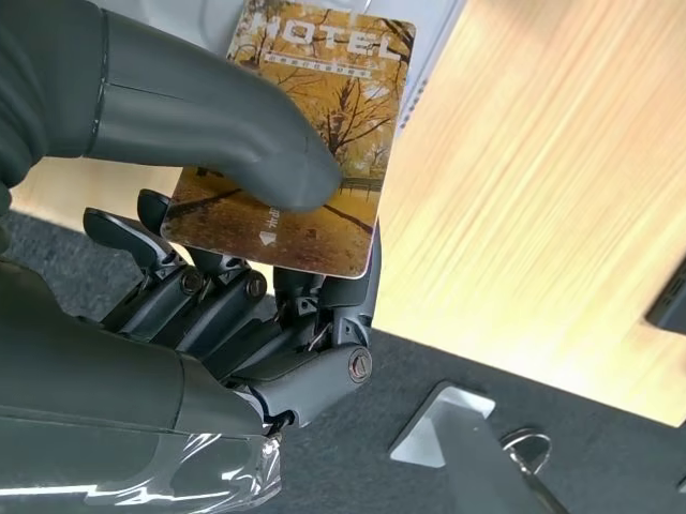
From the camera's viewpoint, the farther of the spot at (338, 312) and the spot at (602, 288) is the spot at (602, 288).
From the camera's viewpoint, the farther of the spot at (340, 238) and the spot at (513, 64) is the spot at (513, 64).
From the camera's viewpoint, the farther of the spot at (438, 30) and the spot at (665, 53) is the spot at (665, 53).
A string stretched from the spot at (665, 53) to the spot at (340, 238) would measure 25 centimetres.
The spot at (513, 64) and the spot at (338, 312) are 17 centimetres apart.
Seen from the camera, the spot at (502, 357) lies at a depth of 32 centimetres.
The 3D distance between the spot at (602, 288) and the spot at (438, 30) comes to 23 centimetres.
